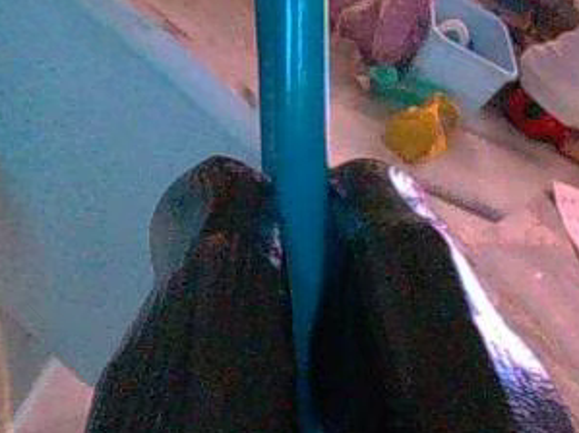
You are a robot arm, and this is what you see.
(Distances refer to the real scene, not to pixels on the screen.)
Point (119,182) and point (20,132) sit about 6 cm from each other.
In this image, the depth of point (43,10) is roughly 36 cm.
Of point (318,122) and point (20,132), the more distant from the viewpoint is point (20,132).
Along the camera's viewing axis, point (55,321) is 43 cm out.
